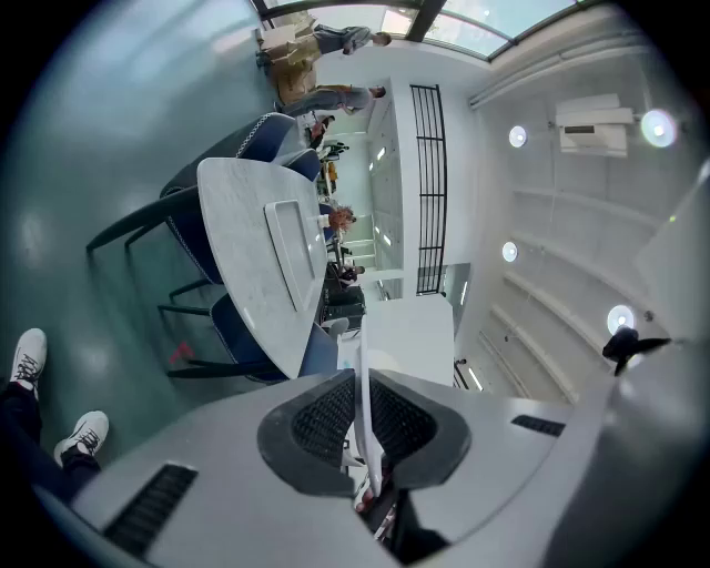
camera depth of pixel (428, 162) (feet) = 11
pixel (373, 397) vs pixel (435, 344) nearer camera = pixel (373, 397)
range delta pixel (496, 326) minus pixel (405, 176) (feet) = 4
spatial distance pixel (495, 251) to pixel (405, 176) (feet) = 12
camera-to-pixel (495, 251) distance (feet) = 14
